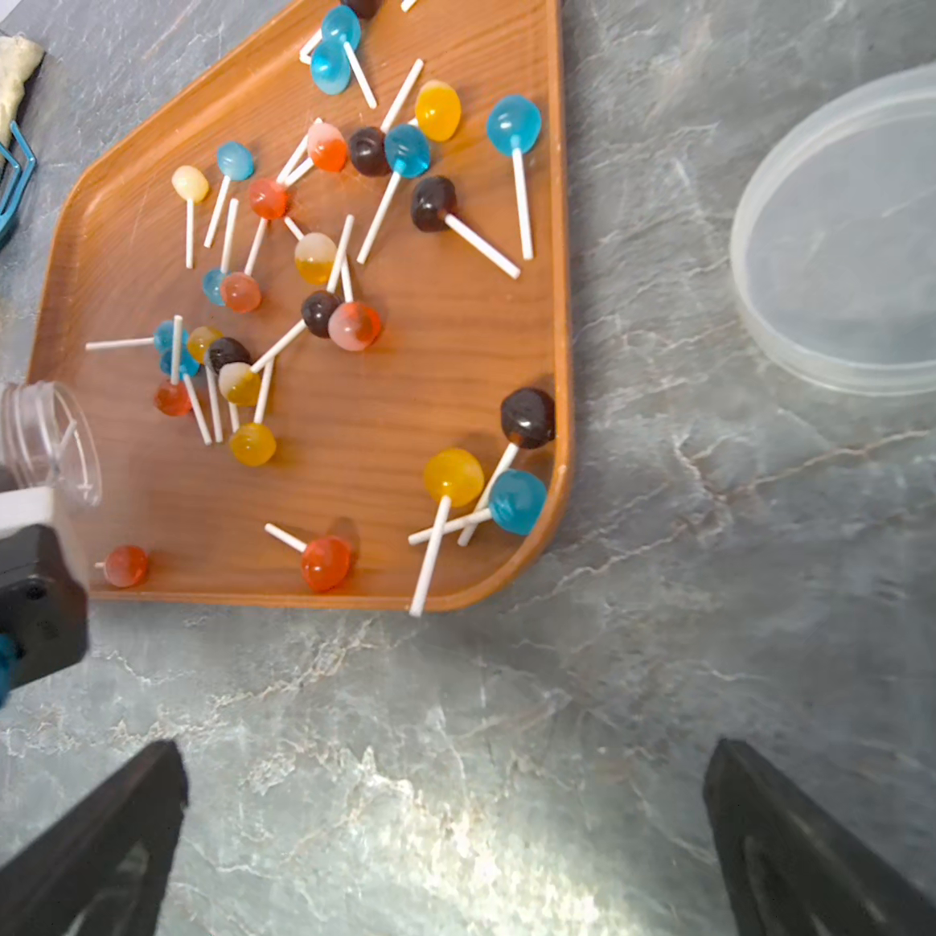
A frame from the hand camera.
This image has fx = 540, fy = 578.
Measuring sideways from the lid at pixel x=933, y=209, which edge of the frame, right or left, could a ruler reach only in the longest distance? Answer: left
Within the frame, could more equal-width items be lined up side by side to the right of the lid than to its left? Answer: no
